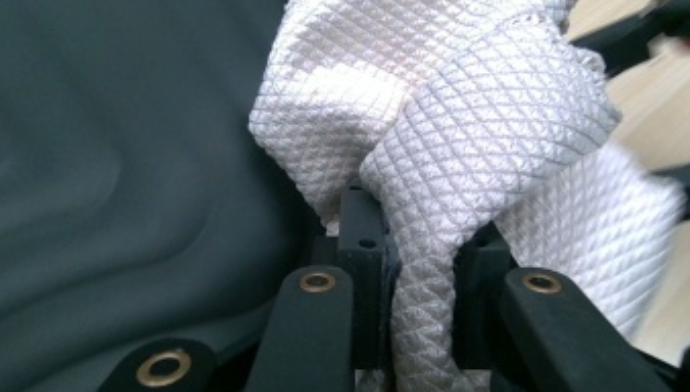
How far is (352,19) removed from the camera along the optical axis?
0.100 metres

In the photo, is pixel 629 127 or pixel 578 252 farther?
pixel 629 127

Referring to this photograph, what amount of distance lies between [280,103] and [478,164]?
53mm

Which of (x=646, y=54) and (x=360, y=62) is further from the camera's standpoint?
(x=646, y=54)

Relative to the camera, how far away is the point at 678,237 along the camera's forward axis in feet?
0.837

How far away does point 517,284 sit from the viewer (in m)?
0.070

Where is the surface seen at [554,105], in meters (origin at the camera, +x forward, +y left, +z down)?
(0.082, -0.040, -0.017)

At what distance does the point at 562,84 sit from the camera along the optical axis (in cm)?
8.3

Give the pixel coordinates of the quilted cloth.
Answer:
(462, 139)

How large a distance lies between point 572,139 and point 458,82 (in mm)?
24

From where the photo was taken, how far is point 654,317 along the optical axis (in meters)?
0.233

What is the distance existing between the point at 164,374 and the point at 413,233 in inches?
1.88

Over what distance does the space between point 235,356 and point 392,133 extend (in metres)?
0.051

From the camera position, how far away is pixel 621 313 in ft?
0.302

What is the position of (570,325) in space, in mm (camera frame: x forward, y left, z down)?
(61, -32, 18)

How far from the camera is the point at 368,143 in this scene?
106 millimetres

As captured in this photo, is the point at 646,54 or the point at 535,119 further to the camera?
the point at 646,54

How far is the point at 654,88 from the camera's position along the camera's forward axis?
12.45 inches
